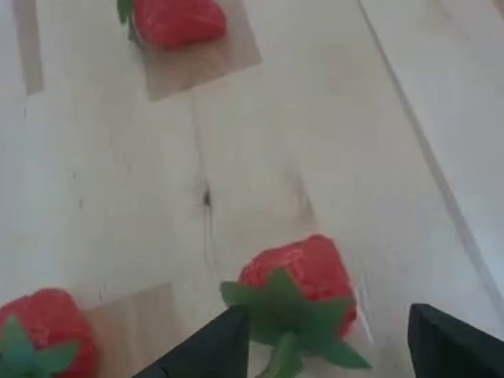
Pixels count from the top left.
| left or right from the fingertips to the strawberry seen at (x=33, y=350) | Left. |
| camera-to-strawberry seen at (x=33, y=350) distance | 11.5 cm. |
